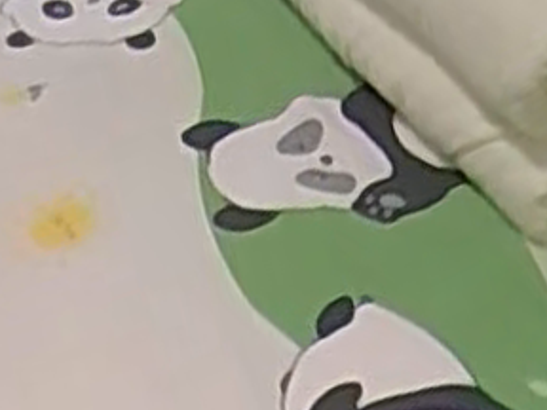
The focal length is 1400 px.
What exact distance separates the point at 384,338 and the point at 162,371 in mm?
149

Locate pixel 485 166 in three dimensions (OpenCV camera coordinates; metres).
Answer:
(0.157, -0.029, 1.030)

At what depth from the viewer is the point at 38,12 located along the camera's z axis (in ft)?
4.102

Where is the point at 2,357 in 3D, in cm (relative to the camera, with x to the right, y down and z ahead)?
(-18.2, 10.2, 95.8)

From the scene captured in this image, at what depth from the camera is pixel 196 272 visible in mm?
1010

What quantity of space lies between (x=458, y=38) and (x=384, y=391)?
0.268 meters

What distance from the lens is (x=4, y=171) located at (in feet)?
3.601

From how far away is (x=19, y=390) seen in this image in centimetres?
92.9

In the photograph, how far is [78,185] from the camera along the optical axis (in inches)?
42.73

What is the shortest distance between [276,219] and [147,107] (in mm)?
184

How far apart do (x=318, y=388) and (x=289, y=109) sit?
0.300 meters

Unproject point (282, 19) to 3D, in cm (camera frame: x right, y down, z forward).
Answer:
(0.7, -16.5, 123.6)

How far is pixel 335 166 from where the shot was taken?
1.094 meters

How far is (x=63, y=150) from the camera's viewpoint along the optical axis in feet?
3.658

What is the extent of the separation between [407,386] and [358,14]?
0.351 metres

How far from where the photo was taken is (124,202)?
3.547 ft

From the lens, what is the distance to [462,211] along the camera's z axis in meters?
1.032
